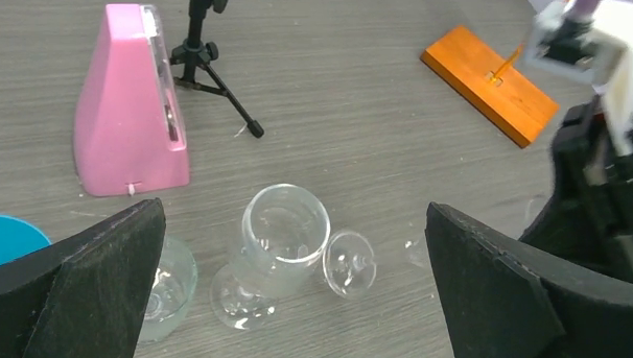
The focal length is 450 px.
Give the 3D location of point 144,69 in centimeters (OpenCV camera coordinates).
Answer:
(-13.5, -8.6, 34.3)

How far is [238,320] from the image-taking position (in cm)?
43.9

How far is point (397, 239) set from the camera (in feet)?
1.774

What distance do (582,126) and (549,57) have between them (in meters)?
0.042

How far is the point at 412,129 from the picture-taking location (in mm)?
635

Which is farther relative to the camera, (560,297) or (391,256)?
(391,256)

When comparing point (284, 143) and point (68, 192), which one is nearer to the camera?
point (68, 192)

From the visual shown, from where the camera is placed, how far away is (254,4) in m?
0.662

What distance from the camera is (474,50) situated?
737mm

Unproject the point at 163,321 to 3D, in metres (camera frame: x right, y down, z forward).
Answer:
(-0.117, 0.109, 0.346)

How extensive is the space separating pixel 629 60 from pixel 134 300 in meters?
0.211

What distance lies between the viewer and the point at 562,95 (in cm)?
79.0

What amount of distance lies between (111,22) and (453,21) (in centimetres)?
64.8

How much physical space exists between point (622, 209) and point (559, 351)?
173 mm

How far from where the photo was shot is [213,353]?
1.376 ft

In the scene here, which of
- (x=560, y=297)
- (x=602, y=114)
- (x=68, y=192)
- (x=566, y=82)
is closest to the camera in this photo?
(x=560, y=297)

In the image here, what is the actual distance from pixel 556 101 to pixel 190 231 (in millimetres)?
650

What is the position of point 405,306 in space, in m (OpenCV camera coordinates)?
(0.097, 0.139, 0.503)

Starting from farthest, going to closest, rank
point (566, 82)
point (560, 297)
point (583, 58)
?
point (566, 82)
point (583, 58)
point (560, 297)

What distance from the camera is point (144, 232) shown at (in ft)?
0.428

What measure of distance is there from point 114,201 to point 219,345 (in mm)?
178

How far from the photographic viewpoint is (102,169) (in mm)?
421

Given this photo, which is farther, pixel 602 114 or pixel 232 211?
pixel 232 211
